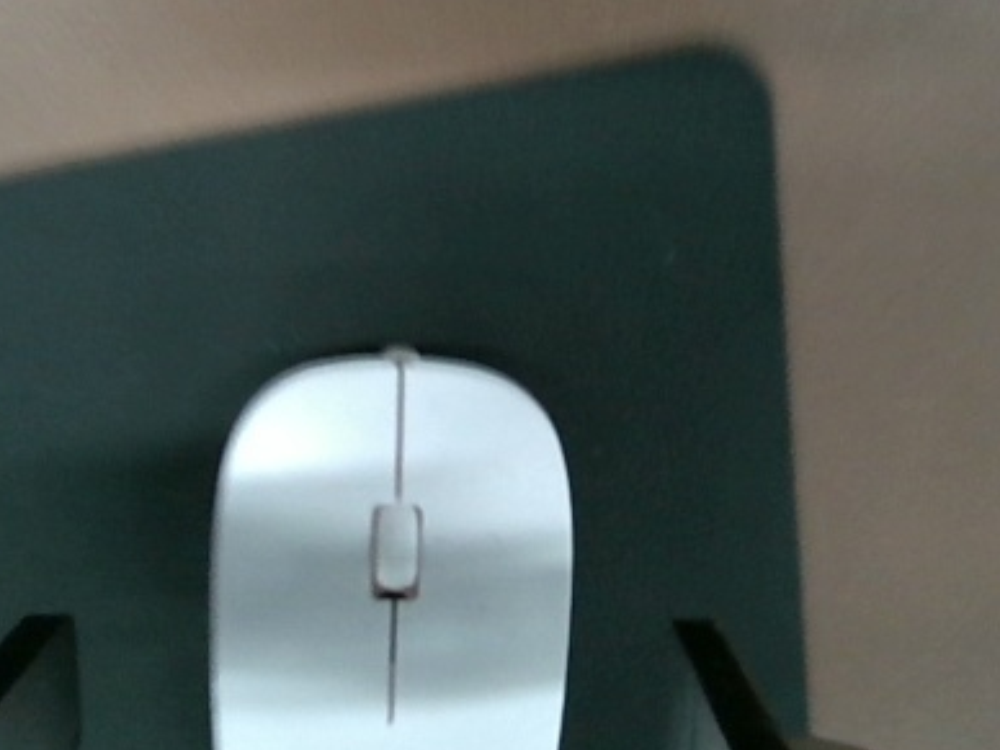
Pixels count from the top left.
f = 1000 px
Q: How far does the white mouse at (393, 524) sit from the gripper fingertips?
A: 2.7 centimetres.
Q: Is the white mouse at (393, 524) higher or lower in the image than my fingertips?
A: Higher.
